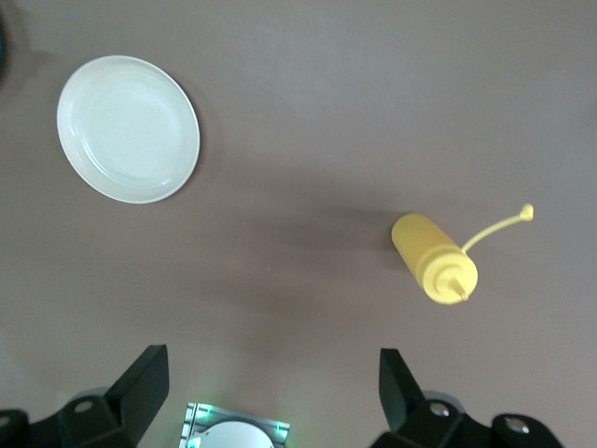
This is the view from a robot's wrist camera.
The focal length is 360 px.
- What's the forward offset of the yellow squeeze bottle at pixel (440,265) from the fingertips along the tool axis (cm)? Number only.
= 22.4
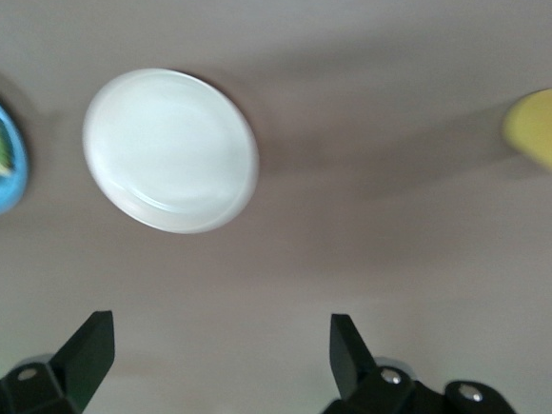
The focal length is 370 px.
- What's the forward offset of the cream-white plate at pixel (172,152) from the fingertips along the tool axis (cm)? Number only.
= 29.0
